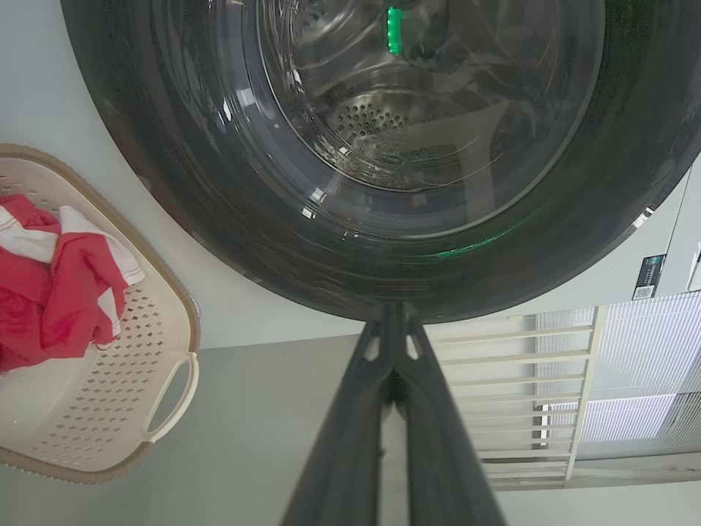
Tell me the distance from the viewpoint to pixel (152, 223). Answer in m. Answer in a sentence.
Looking through the camera, pixel (152, 223) is about 0.424 meters away.
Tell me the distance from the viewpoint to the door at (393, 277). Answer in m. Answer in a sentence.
Looking through the camera, the door at (393, 277) is about 0.371 meters away.
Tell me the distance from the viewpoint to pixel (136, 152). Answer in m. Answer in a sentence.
Looking through the camera, pixel (136, 152) is about 0.325 meters away.
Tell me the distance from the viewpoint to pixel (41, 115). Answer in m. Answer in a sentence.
Looking through the camera, pixel (41, 115) is about 0.359 meters away.
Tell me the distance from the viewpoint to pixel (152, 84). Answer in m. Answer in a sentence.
Looking through the camera, pixel (152, 84) is about 0.287 meters away.
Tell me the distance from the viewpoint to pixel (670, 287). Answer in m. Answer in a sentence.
Looking through the camera, pixel (670, 287) is about 0.362 meters away.
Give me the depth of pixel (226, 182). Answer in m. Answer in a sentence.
In camera coordinates, pixel (226, 182) has a depth of 0.341 meters.
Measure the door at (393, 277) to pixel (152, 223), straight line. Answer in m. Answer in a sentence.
The door at (393, 277) and pixel (152, 223) are 0.277 meters apart.
